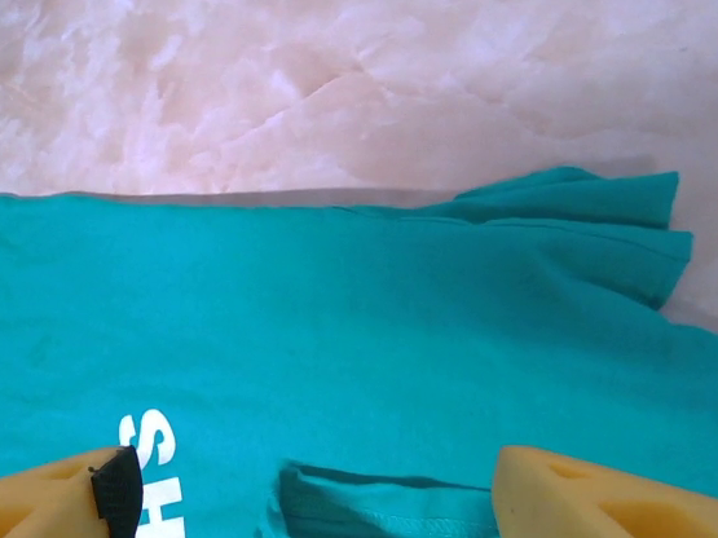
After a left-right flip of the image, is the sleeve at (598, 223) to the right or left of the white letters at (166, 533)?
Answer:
left
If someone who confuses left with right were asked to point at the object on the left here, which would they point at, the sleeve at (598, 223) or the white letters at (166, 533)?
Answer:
the sleeve
